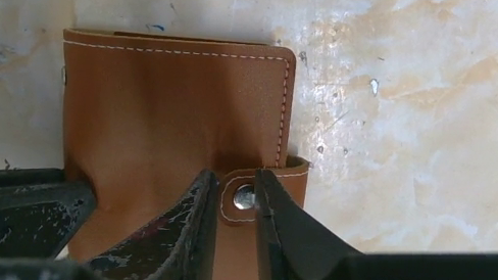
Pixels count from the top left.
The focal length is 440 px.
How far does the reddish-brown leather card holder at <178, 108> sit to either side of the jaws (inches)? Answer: left 0.8
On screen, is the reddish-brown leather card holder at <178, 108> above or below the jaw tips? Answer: above
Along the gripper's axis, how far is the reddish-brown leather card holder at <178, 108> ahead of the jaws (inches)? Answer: 0.9
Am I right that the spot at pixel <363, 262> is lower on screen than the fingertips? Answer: yes
